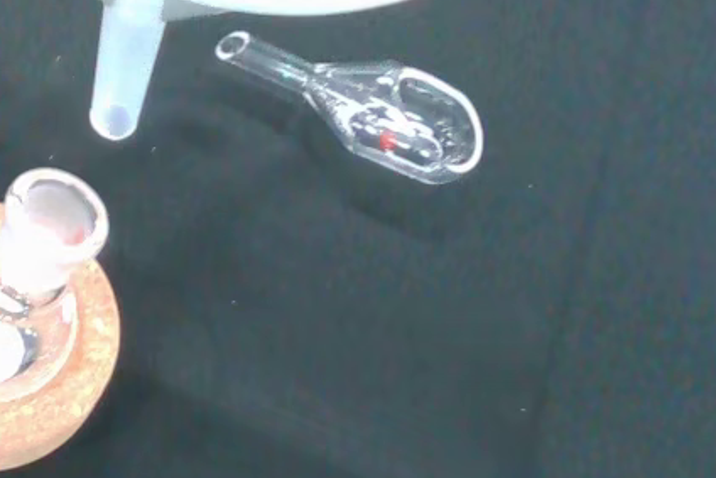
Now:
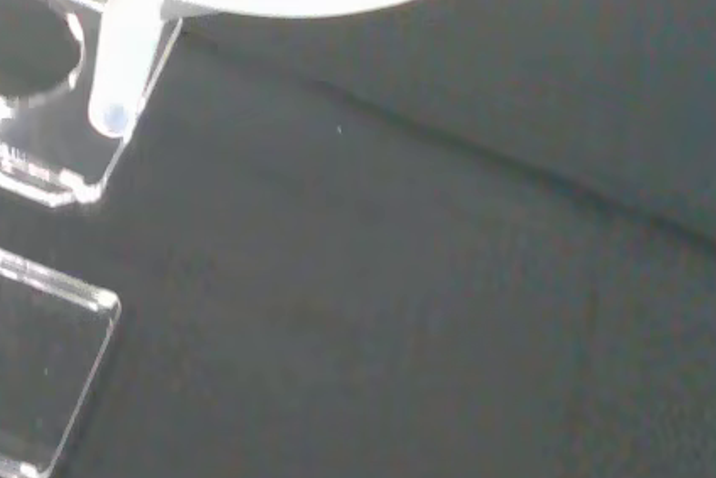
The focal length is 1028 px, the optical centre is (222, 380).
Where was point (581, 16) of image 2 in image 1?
out of view
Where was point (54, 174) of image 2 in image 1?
out of view
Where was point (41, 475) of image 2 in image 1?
out of view
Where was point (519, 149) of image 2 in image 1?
out of view
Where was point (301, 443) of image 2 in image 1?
out of view
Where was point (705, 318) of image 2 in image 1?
out of view
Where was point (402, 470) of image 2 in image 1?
out of view
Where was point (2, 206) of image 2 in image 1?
out of view
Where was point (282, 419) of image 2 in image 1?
out of view
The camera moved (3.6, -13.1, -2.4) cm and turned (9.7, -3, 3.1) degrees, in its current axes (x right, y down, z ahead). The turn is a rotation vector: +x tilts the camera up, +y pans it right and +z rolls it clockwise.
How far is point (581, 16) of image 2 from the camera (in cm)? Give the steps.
Same point in image 1: out of view, so can't triangulate
Depth ≈ 63.8 cm
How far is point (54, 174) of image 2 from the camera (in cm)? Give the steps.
Same point in image 1: out of view, so can't triangulate
Depth ≈ 27.2 cm
